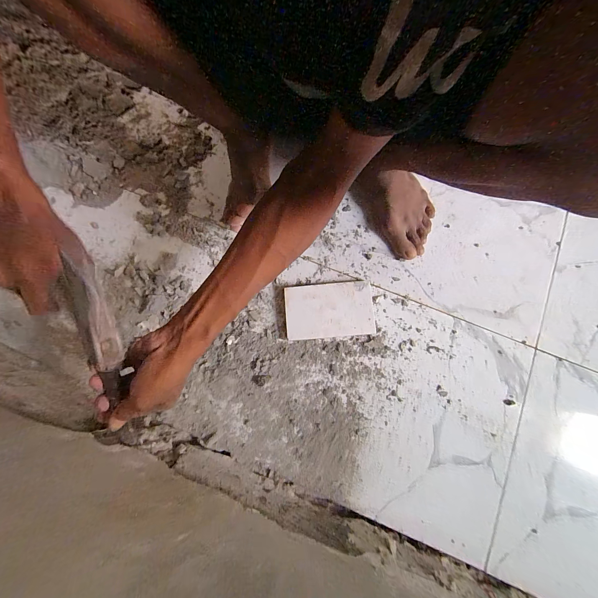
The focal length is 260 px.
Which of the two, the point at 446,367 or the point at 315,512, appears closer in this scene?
the point at 315,512

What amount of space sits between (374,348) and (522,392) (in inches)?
9.14

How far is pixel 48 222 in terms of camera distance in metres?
0.272

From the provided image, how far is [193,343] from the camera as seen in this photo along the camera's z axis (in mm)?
272

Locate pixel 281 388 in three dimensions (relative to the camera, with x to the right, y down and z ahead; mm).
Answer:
(-28, 143, 418)

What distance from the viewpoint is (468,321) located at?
428 millimetres

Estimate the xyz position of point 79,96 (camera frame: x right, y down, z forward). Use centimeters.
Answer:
(-43.5, -40.1, 51.7)

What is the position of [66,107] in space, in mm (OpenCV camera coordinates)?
(-451, -373, 507)

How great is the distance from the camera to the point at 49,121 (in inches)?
19.45

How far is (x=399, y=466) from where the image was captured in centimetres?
38.9

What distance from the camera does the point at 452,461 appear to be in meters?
0.390

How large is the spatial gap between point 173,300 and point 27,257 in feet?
0.661

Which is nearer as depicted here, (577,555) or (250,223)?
(250,223)

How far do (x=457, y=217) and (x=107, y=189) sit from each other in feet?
2.112

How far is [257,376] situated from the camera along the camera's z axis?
0.418m

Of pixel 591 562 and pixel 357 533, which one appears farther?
pixel 591 562

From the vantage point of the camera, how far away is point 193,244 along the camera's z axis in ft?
1.537

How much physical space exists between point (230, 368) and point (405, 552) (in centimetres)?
33.4

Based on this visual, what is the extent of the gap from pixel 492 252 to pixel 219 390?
519mm

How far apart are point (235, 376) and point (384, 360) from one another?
24.3 centimetres

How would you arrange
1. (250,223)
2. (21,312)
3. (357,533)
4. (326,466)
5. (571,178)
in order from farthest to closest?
1. (21,312)
2. (326,466)
3. (357,533)
4. (250,223)
5. (571,178)

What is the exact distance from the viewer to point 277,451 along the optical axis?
0.398m

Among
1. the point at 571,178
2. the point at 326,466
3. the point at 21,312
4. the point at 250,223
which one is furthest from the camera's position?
the point at 21,312
